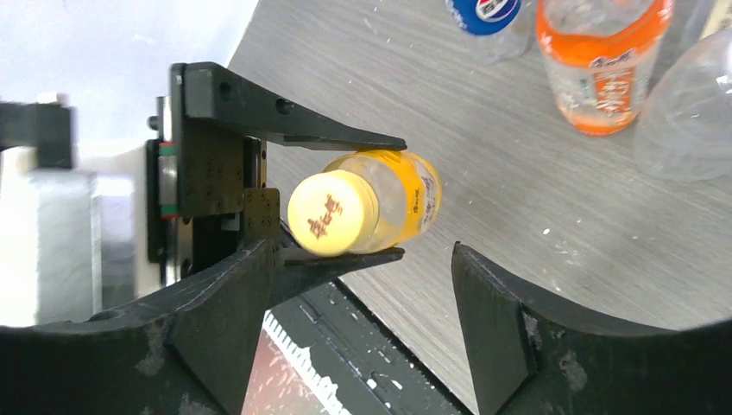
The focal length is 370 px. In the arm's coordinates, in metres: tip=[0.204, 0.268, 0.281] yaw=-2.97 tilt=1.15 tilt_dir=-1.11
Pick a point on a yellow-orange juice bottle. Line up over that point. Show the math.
Yellow-orange juice bottle: at (362, 207)
Spot straight below the gripper: (360, 250)
Error right in the picture ~ 0.014 m
Error up in the picture ~ 0.013 m
Picture right, in the arm's axes = (cos(yaw), sin(yaw)) = (cos(-2.97), sin(-2.97)) = (-0.985, -0.171)
Picture up, in the arm's axes = (-sin(yaw), cos(yaw)) = (0.171, -0.985)
Move = error right * picture right + error up * picture up = 0.014 * (-0.985, -0.171) + 0.013 * (0.171, -0.985) = (-0.012, -0.015) m
New position = tip + move = (0.204, 0.268) + (-0.012, -0.015) = (0.192, 0.253) m
Distance to move = sqrt((-0.012)**2 + (-0.015)**2) = 0.019 m
Lined up before the move (within 0.02 m)? 0.019 < 0.02, so yes
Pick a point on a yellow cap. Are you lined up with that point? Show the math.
Yellow cap: at (334, 202)
Spot straight below the gripper: (360, 250)
Error right in the picture ~ 0.005 m (measured parallel to the ground, though from here the point appears left of the landing spot)
Error up in the picture ~ 0.014 m
Picture right, in the arm's axes = (cos(yaw), sin(yaw)) = (cos(-2.97), sin(-2.97)) = (-0.985, -0.171)
Picture up, in the arm's axes = (-sin(yaw), cos(yaw)) = (0.171, -0.985)
Move = error right * picture right + error up * picture up = 0.005 * (-0.985, -0.171) + 0.014 * (0.171, -0.985) = (-0.003, -0.015) m
New position = tip + move = (0.204, 0.268) + (-0.003, -0.015) = (0.201, 0.253) m
Distance to move = sqrt((-0.003)**2 + (-0.015)**2) = 0.015 m
Lined up (within 0.02 m)? 0.015 < 0.02, so yes
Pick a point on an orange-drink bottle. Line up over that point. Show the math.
Orange-drink bottle: at (598, 35)
Spot straight below the gripper: (360, 250)
Error right in the picture ~ 0.092 m
Error up in the picture ~ 0.116 m
Picture right, in the arm's axes = (cos(yaw), sin(yaw)) = (cos(-2.97), sin(-2.97)) = (-0.985, -0.171)
Picture up, in the arm's axes = (-sin(yaw), cos(yaw)) = (0.171, -0.985)
Move = error right * picture right + error up * picture up = 0.092 * (-0.985, -0.171) + 0.116 * (0.171, -0.985) = (-0.071, -0.130) m
New position = tip + move = (0.204, 0.268) + (-0.071, -0.130) = (0.133, 0.138) m
Distance to move = sqrt((-0.071)**2 + (-0.130)**2) = 0.148 m
Lined up before the move (within 0.02 m)? 0.148 >= 0.02, so no
